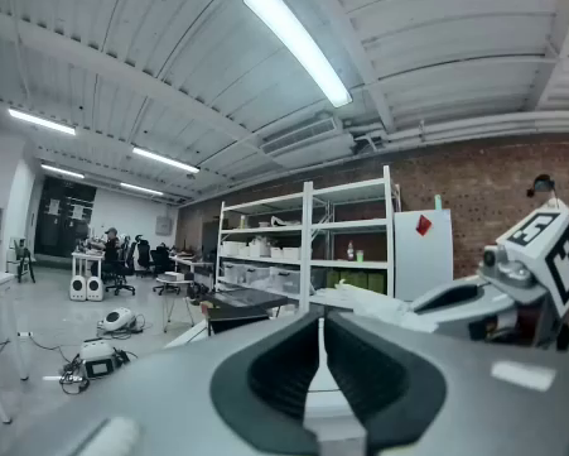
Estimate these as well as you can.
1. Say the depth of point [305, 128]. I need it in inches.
87.9in
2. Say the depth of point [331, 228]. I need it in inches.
84.9in
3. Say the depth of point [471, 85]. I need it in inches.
44.9in
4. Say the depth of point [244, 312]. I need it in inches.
31.5in
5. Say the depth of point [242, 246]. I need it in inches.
123.9in
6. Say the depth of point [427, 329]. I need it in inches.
4.8in
